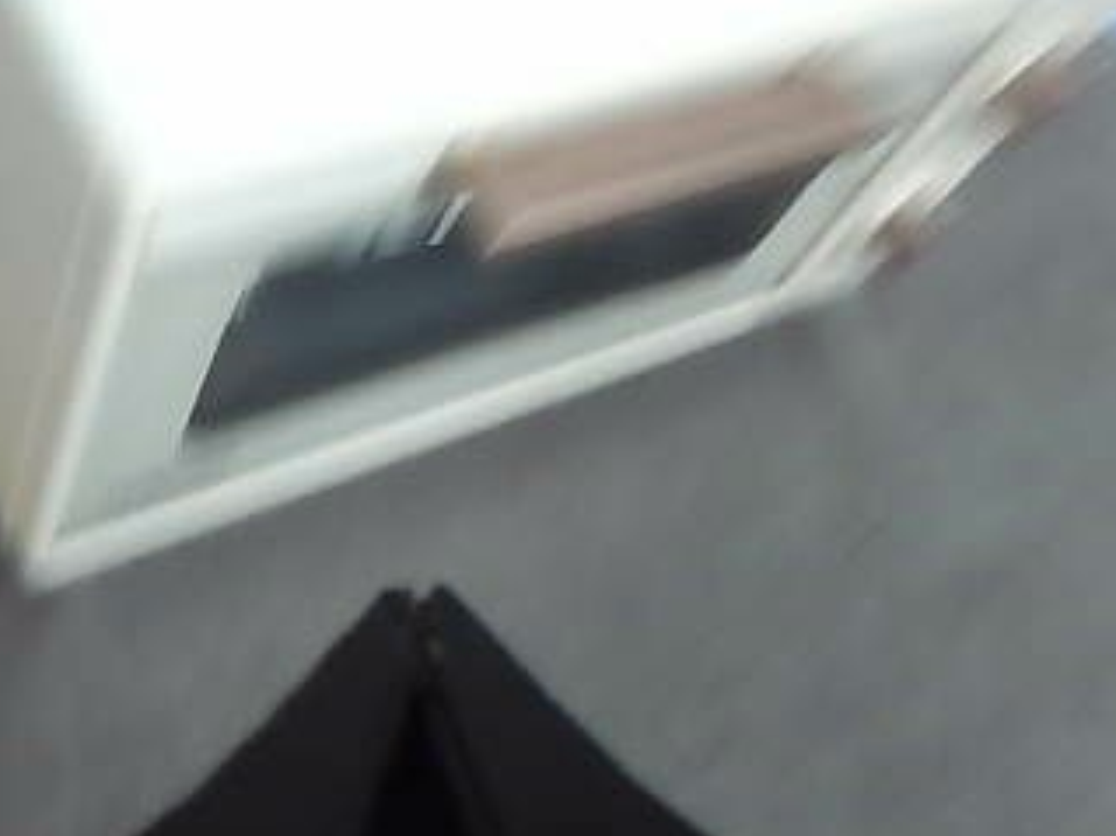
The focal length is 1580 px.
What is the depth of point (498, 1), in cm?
40.1
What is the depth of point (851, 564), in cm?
59.2
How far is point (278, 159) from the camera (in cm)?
34.9
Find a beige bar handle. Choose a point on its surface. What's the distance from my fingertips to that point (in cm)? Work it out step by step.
Where the fingertips would meet: pixel (428, 702), depth ≈ 12.3 cm
Beige bar handle: pixel (547, 187), depth ≈ 39.3 cm
Forward = object depth - fingertip depth = 39.3 - 12.3 = 27.0 cm
Right of the fingertips ≈ 3.2 cm
Down from the fingertips ≈ -6.3 cm
Distance = √(forward² + right² + down²) = √(27.0² + 3.2² + (-6.3)²) = 27.9 cm
